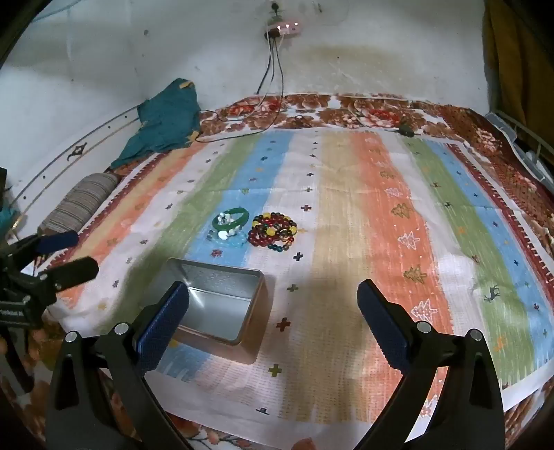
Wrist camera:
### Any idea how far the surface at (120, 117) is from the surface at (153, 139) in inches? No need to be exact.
17 in

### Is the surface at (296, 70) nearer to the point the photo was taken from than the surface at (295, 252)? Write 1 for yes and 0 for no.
0

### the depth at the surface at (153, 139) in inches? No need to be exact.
32 in

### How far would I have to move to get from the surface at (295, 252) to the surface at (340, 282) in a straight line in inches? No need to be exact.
3 in

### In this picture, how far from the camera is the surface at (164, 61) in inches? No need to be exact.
34 in

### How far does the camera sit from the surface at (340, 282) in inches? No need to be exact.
11 in

